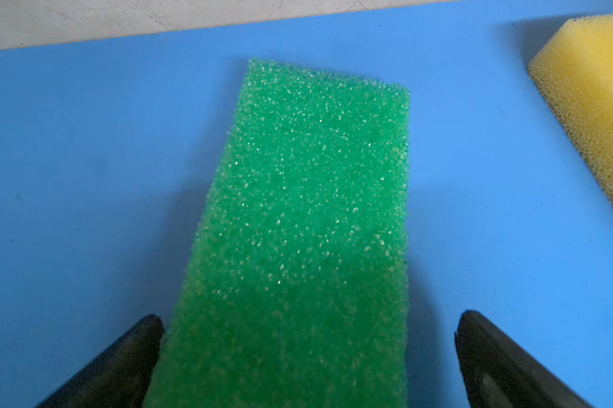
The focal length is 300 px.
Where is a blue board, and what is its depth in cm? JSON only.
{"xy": [53, 151], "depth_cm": 11.9}
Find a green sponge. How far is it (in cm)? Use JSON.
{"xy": [282, 365], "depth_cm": 7.8}
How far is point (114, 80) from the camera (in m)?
0.135
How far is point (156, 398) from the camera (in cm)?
7.3
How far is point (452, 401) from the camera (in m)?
0.097
